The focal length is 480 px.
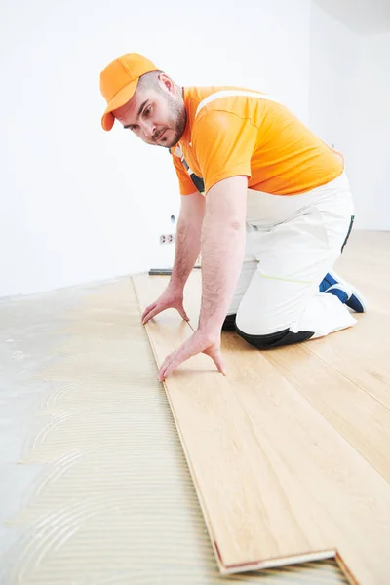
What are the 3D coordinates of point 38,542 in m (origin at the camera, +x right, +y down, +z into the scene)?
(-0.28, 0.45, 0.87)

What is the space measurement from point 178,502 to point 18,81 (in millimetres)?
2575

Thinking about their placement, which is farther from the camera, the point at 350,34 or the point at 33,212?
the point at 350,34

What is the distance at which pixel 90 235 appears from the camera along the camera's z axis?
3234 millimetres

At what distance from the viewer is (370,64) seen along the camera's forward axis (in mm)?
6359

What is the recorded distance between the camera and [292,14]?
14.7 feet

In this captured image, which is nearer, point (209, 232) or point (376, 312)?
point (209, 232)

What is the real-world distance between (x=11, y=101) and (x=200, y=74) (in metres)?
1.60

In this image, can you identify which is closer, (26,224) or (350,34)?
(26,224)

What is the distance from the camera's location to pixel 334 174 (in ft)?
6.11

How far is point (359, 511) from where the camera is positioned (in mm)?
898

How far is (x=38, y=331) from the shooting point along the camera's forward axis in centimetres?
216

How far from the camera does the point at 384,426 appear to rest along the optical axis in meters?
1.22

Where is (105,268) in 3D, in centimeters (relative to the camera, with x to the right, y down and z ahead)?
(-63, -17, 339)

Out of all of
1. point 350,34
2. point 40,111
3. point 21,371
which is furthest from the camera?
point 350,34

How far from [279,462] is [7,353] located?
1243 millimetres

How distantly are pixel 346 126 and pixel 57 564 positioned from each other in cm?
664

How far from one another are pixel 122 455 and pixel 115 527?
25 cm

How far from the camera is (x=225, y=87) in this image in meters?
1.60

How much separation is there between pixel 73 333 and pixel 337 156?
1.35m

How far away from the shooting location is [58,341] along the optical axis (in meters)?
2.01

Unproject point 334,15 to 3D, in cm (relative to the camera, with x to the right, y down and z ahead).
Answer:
(170, -337, 585)

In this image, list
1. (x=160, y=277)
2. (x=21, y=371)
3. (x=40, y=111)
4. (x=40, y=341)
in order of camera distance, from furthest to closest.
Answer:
(x=160, y=277) → (x=40, y=111) → (x=40, y=341) → (x=21, y=371)
